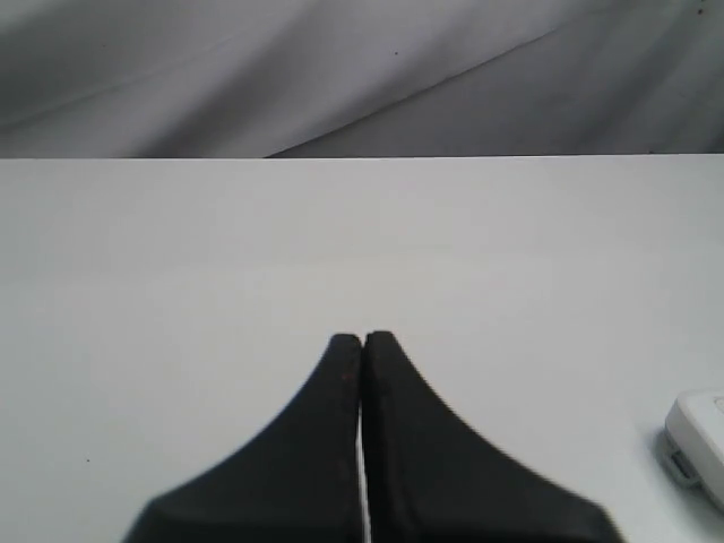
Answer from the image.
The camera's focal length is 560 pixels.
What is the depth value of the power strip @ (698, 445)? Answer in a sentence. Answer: The power strip @ (698, 445) has a depth from the camera of 29.8 cm.
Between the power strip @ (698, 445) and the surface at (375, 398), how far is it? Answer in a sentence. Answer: As the crow flies, the surface at (375, 398) to the power strip @ (698, 445) is 28.2 cm.
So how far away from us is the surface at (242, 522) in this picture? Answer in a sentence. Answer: Seen from the camera, the surface at (242, 522) lies at a depth of 5.3 cm.
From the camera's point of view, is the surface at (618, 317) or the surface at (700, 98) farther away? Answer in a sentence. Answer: Looking at the surface at (700, 98) and the surface at (618, 317), the one further back is the surface at (700, 98).
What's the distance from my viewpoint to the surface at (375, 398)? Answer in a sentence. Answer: The camera depth at the surface at (375, 398) is 9.3 cm.
